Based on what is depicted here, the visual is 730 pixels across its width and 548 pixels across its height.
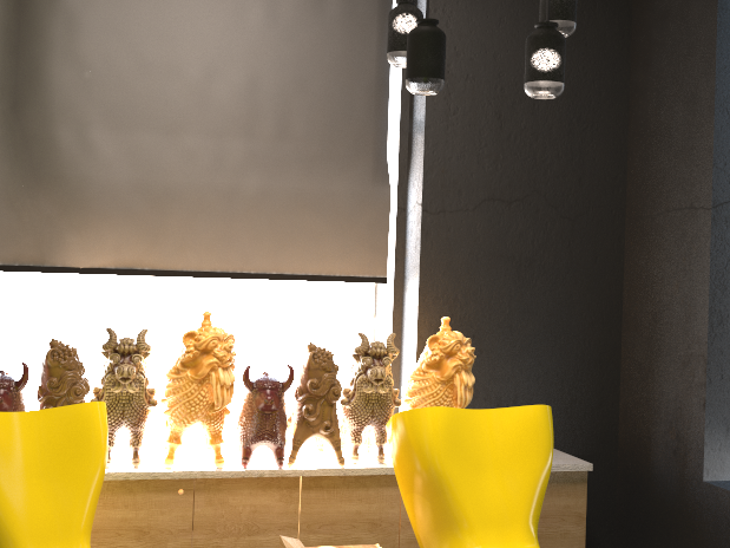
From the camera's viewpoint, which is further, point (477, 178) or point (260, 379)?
point (477, 178)

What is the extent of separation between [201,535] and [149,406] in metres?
0.58

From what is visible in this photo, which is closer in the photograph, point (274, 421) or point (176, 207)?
point (274, 421)

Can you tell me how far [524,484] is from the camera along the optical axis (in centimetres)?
400

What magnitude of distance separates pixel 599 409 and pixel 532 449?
4.71ft

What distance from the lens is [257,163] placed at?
498cm

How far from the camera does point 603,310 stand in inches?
211

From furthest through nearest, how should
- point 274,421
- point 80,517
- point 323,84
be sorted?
point 323,84
point 274,421
point 80,517

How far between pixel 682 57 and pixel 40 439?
335 cm

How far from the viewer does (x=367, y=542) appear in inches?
180

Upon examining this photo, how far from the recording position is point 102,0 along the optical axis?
471 cm

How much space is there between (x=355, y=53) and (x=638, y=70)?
1.43 m

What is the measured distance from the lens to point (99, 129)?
473 centimetres

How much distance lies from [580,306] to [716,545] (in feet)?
4.18

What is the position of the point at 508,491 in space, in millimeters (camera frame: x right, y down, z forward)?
(535, 811, 3981)

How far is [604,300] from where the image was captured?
5353mm

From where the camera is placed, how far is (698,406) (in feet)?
15.7

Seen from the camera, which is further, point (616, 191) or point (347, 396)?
point (616, 191)

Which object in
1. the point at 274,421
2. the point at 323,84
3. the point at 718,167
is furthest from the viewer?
the point at 323,84

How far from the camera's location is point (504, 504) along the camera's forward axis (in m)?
3.95

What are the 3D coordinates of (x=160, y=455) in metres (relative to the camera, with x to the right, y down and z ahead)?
(-0.89, 0.79, 4.56)

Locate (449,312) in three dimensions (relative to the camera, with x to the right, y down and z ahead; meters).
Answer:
(0.41, 0.18, 5.09)

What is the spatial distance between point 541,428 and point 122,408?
1.67 metres
